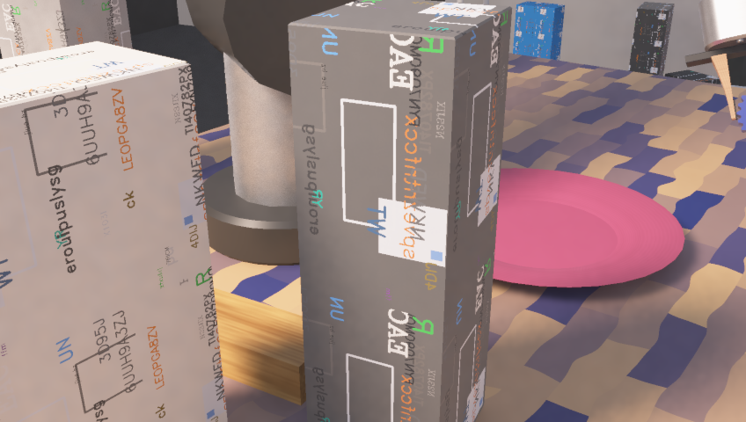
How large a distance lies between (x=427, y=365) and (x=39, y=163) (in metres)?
0.169

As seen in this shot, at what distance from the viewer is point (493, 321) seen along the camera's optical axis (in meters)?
0.477

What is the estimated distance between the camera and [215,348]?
0.333m

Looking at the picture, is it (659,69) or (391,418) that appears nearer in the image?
(391,418)

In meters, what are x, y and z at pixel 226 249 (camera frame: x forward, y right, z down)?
(0.548, -0.106, 0.028)

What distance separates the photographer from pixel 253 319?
433 mm

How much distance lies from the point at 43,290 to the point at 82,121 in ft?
0.195

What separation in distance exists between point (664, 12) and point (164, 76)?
1551 millimetres

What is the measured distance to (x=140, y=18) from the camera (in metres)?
4.610

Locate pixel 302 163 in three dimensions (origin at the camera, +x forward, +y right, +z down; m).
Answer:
(0.305, -0.028, -0.019)

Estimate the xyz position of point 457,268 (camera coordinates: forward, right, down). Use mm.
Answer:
(309, 34, 23)

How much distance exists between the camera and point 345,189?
11.86 inches

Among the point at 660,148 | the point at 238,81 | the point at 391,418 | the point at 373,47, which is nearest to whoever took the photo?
the point at 373,47

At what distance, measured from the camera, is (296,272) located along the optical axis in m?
0.535

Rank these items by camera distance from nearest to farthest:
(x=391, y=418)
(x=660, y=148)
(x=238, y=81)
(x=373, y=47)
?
(x=373, y=47) < (x=391, y=418) < (x=238, y=81) < (x=660, y=148)

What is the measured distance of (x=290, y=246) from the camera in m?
0.534

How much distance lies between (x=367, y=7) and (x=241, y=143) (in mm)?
251

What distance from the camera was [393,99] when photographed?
0.909 ft

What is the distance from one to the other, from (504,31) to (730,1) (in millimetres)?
356

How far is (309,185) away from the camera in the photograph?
0.308 metres

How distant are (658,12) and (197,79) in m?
2.489

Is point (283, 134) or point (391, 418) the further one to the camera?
point (283, 134)

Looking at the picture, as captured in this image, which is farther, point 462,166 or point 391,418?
point 391,418
